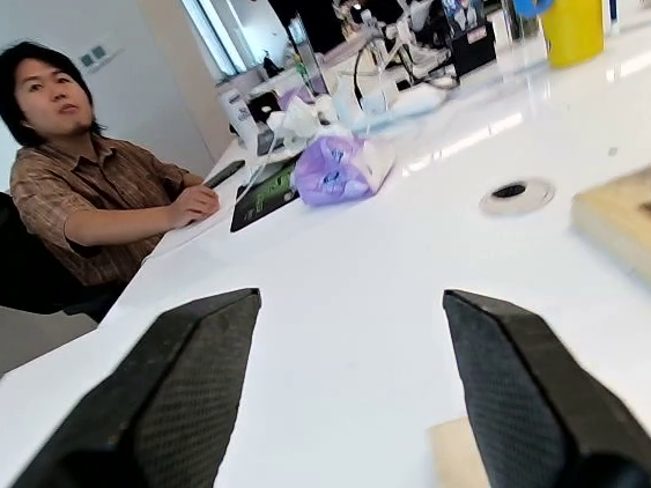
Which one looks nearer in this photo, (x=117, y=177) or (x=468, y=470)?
(x=468, y=470)

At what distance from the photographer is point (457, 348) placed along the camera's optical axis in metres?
0.087

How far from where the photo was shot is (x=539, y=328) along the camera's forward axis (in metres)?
0.063

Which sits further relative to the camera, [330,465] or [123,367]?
[330,465]

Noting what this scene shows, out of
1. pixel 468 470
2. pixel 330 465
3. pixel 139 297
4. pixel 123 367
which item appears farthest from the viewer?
pixel 139 297

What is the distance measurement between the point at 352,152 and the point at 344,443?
34.9cm

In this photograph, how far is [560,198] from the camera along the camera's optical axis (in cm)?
27.1

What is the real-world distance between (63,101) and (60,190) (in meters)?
0.240

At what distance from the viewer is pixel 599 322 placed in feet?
0.571

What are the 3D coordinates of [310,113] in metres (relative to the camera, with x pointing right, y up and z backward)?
(-0.034, 0.307, -0.868)

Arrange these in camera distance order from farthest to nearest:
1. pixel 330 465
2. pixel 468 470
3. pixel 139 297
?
pixel 139 297, pixel 330 465, pixel 468 470

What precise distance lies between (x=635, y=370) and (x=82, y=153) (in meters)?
1.255

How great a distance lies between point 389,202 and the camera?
0.409 m

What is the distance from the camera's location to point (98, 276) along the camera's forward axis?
1053mm

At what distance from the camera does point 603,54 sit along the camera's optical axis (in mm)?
468

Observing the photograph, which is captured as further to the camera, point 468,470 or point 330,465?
point 330,465

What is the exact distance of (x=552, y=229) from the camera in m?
0.248

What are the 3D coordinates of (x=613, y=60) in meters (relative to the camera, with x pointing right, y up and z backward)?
(0.363, 0.231, -0.439)

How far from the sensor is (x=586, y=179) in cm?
27.4

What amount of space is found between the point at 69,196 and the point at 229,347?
3.439ft

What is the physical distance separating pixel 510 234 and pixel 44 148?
119.4 cm

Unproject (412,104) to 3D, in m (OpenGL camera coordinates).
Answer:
(0.154, 0.244, -0.632)

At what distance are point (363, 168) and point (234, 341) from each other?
1.276 ft
